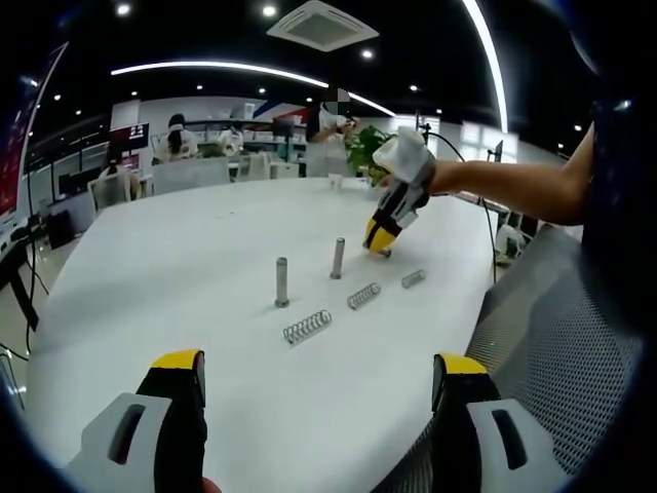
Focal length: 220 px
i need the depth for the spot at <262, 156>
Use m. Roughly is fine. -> Roughly 2.5 m.
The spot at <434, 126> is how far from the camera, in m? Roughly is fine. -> Roughly 4.0 m.
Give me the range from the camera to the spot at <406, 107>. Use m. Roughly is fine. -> Roughly 4.0 m.
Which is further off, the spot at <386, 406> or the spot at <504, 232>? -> The spot at <504, 232>.
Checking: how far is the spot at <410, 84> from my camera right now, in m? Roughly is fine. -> Roughly 3.2 m.
